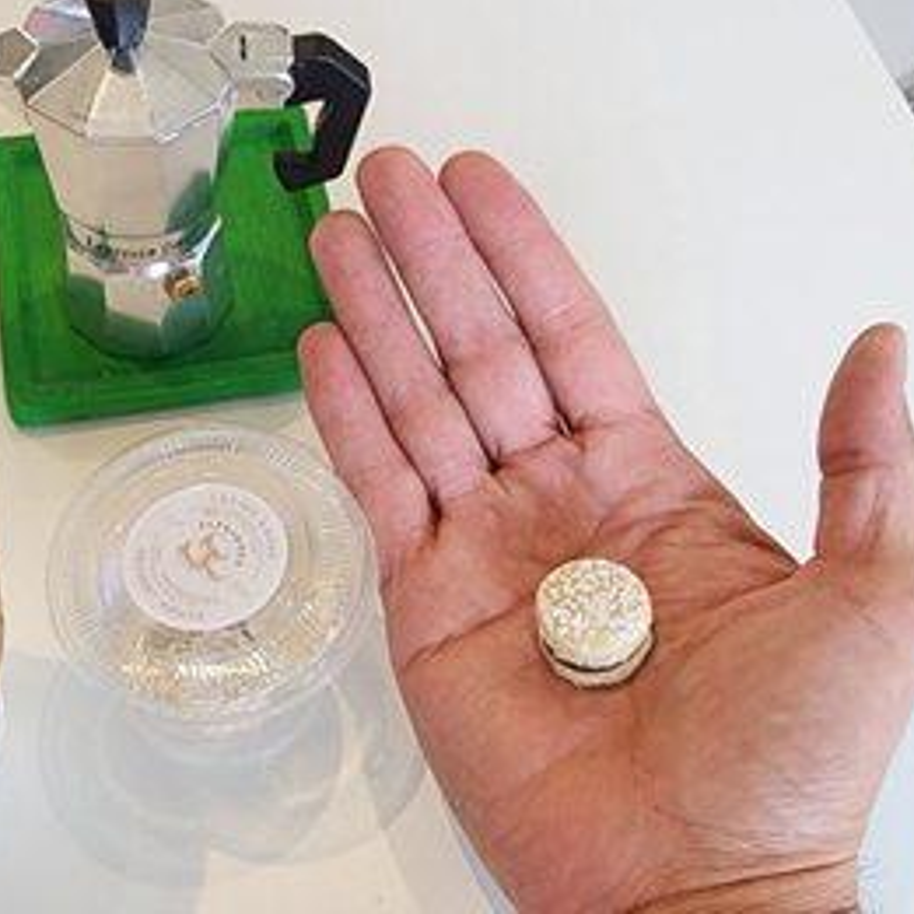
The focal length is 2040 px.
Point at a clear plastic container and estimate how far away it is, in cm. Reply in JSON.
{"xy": [211, 576], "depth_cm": 50.4}
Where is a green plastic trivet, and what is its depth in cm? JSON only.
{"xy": [197, 372], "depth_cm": 56.3}
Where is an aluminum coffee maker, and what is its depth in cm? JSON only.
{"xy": [155, 138], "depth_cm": 48.9}
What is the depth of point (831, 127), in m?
0.613
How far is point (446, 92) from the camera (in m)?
0.631
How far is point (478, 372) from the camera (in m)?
0.554
